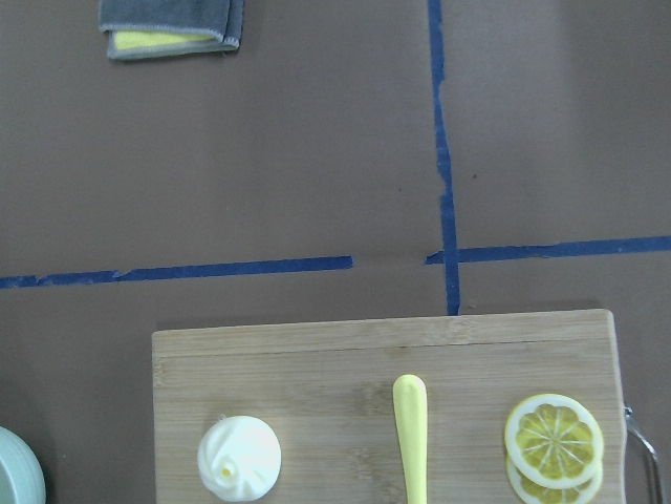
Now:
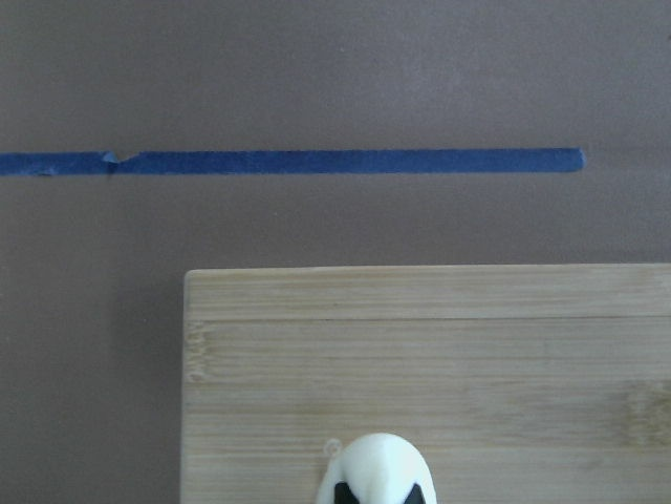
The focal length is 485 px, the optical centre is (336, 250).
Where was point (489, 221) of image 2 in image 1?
[304, 297]
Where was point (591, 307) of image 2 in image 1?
[344, 344]
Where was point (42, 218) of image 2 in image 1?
[87, 306]
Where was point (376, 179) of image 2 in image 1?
[247, 277]
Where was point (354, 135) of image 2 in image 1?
[235, 255]
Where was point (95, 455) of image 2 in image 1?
[118, 424]
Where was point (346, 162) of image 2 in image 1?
[232, 269]
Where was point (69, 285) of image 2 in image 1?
[102, 339]
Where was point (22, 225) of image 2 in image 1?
[78, 310]
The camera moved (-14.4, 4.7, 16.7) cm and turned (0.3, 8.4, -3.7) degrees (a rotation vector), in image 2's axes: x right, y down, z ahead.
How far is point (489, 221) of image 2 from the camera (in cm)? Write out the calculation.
Same point in image 1: (304, 297)
Lens distortion: small
Corrected for the turn = (304, 297) rotated by (-0.3, -8.4, 3.7) degrees = (228, 296)
Shift in x = 228 - 489 = -261 px
Pixels from centre = 228 - 336 = -108 px
Depth = (focal length * move right - pixels from centre * move ahead) / shift = (485 * (-14.4) - (-108) * 16.7) / (-261) = (-6984 - (-1803.6)) / (-261) = -5180.4 / (-261) = 19.8 cm
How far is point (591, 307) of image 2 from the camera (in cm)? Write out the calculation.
Same point in image 1: (344, 344)
Lens distortion: small
Corrected for the turn = (344, 344) rotated by (-0.3, -8.4, 3.7) degrees = (266, 346)
Shift in x = 266 - 591 = -325 px
Pixels from centre = 266 - 336 = -70 px
Depth = (focal length * move right - pixels from centre * move ahead) / shift = (485 * (-14.4) - (-70) * 16.7) / (-325) = (-6984 - (-1169)) / (-325) = -5815 / (-325) = 17.9 cm
